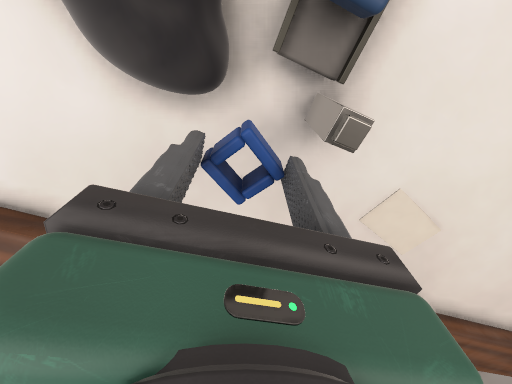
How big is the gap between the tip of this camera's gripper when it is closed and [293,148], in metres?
0.105

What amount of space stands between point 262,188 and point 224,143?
48 millimetres

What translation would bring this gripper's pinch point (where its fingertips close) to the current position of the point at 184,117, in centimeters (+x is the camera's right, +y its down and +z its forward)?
(-7.1, -5.4, 6.3)

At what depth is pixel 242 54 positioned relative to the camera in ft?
0.714

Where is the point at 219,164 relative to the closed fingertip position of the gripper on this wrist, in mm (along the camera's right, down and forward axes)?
(-21, 6, 0)

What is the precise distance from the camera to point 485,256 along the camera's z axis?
38.3 centimetres

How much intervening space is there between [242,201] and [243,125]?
0.206ft

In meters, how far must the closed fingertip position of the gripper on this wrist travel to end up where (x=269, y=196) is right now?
0.129

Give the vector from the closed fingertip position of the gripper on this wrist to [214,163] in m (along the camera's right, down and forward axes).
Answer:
(-0.024, 0.006, -0.010)

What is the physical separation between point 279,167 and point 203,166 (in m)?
0.060

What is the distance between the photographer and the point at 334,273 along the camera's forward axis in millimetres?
67

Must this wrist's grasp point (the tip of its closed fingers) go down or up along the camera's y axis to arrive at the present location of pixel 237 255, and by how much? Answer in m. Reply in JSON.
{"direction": "down", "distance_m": 0.046}

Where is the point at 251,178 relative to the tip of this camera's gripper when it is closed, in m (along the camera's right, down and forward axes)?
(0.005, 0.016, 0.012)

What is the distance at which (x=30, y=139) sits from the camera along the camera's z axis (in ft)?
0.831

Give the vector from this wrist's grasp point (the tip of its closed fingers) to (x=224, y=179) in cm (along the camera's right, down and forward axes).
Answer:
(-1.7, 1.8, -0.3)

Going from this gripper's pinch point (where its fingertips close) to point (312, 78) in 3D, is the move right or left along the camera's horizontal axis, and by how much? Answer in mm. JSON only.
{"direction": "right", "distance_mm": 67}

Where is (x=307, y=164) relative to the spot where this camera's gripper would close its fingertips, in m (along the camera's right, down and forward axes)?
(0.074, -0.007, 0.098)

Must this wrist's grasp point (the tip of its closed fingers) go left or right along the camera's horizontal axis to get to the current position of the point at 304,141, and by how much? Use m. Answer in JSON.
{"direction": "right", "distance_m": 0.067}

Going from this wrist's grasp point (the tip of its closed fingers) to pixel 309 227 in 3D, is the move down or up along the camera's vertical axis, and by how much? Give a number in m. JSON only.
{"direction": "down", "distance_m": 0.047}

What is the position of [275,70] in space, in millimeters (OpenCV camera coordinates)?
(20, -123, 226)
